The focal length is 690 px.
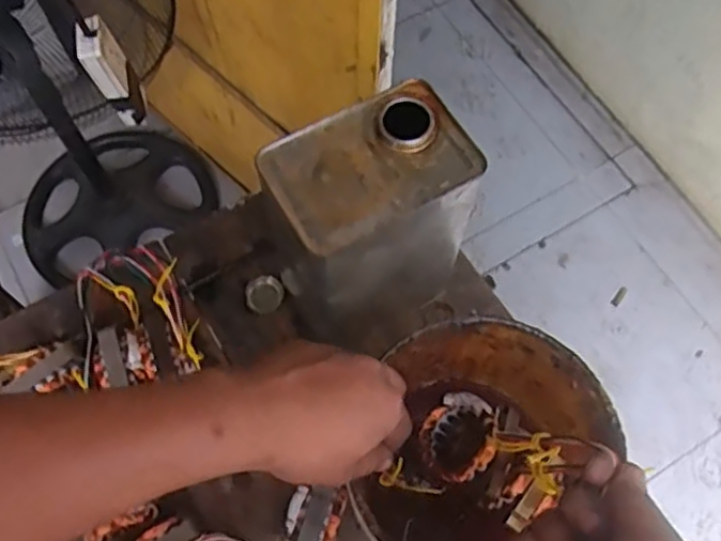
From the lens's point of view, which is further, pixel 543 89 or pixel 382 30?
pixel 543 89

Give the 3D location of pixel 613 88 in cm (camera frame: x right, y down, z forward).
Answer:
(61.9, -44.6, 169.0)

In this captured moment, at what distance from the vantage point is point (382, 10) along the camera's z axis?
70.0cm

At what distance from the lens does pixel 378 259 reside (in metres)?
0.57

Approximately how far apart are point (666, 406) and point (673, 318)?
0.20m

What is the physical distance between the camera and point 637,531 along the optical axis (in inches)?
12.81

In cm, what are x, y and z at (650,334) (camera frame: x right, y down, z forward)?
(61.8, 13.5, 146.9)

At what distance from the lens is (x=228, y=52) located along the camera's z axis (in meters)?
1.10

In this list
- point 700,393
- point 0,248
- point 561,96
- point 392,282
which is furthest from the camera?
point 561,96

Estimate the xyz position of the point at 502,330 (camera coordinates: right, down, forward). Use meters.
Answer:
(0.112, 0.048, 0.545)

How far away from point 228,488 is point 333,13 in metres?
0.53

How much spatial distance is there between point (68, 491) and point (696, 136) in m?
1.52

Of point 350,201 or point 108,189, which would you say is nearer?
point 350,201

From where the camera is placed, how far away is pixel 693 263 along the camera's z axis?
62.59 inches

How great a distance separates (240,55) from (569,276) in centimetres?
87.6

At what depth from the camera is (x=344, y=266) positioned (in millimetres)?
541

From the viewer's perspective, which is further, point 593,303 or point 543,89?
point 543,89

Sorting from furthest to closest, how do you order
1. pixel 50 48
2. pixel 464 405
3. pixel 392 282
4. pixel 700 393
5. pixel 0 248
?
1. pixel 0 248
2. pixel 700 393
3. pixel 50 48
4. pixel 392 282
5. pixel 464 405

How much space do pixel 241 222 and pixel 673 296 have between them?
3.641 ft

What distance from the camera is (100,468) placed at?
31.9cm

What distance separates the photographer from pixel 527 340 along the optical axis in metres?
0.54

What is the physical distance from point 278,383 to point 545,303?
121.6 centimetres

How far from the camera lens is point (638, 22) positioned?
1.53 m
